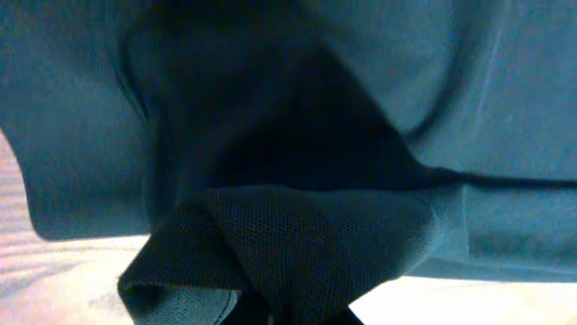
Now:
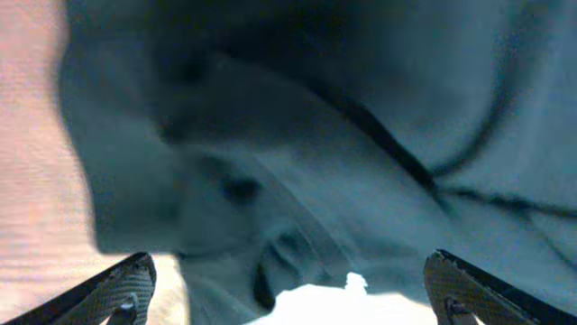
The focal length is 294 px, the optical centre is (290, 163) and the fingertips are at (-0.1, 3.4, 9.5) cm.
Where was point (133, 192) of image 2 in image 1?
[74, 170]
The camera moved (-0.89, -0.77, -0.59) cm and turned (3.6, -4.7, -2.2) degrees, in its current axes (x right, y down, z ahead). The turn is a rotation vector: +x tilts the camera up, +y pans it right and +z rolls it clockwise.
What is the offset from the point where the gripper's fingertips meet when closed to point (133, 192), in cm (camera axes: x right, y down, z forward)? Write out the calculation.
Match in image 1: (74, 170)
Lens distortion: small, but there's too little parallax to triangulate reliably
Depth by eye ≈ 16.8 cm
Right of the camera = (x - centre x) · depth / focal length = (133 - 290) · 16.8 / 294 = -9.0 cm
Down from the camera = (y - centre y) · depth / focal length = (192 - 163) · 16.8 / 294 = 1.7 cm
Offset = (right, down, depth) - fingertips = (-9.0, 1.7, 16.8) - (-0.1, 3.4, 9.5) = (-8.9, -1.7, 7.3) cm
Between the fingers? no
